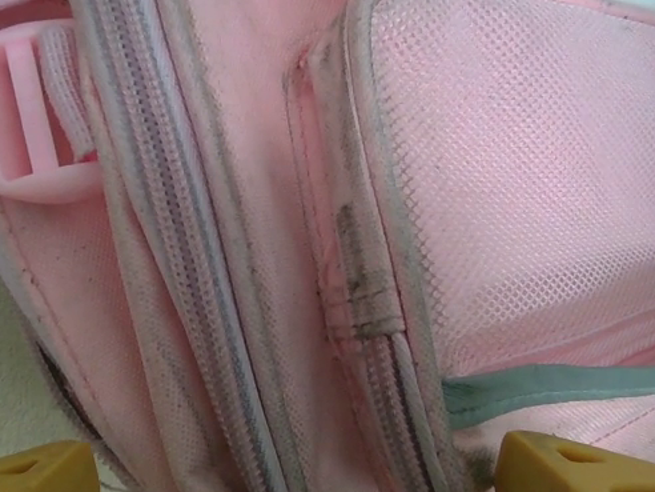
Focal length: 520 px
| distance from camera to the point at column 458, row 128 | 9.9 cm |
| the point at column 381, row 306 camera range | 8.8 cm |
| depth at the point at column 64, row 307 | 9.3 cm |
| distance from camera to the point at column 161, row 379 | 8.7 cm |
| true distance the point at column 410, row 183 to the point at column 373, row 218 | 1.0 cm |
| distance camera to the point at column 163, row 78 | 8.1 cm |
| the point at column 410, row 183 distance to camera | 9.2 cm |
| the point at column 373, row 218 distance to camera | 8.8 cm |
